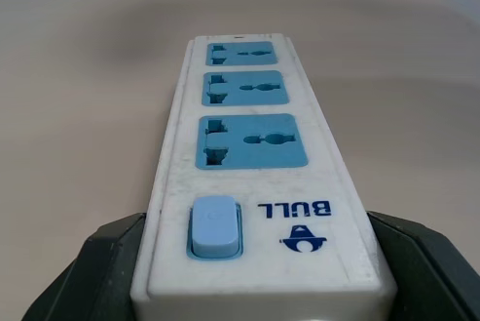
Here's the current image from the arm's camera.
If someone wrote a minus sign in front of their answer for the length of the white charger minus the length of the blue switch, did they err?
Options: no | yes
Answer: yes
Which word should not go in the gap of 'in real life, the white charger is ___ than the blue switch', smaller or bigger?
Options: smaller | bigger
Answer: smaller
